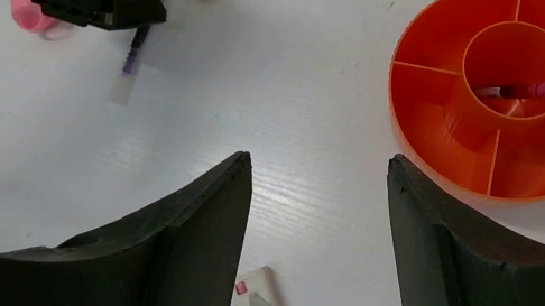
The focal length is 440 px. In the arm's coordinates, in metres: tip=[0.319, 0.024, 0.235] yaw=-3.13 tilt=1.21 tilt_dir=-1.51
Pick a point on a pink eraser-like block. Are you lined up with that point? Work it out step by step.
Pink eraser-like block: at (27, 14)
Spot straight below the gripper: (362, 220)
Offset right in the picture ≈ -0.317 m
Offset up in the picture ≈ 0.189 m
Picture right, in the arm's axes = (cos(yaw), sin(yaw)) = (cos(-3.13), sin(-3.13)) = (-1.000, -0.012)
Picture up, in the arm's axes = (-sin(yaw), cos(yaw)) = (0.012, -1.000)
Move = offset right × picture right + offset up × picture up = -0.317 × (-1.000, -0.012) + 0.189 × (0.012, -1.000) = (0.319, -0.185) m
New position = tip + move = (0.319, 0.024) + (0.319, -0.185) = (0.638, -0.161) m
Length of the move = √(0.319² + (-0.185)²) = 0.369 m
Lined up (within 0.02 m)? 0.369 ≥ 0.02, so no
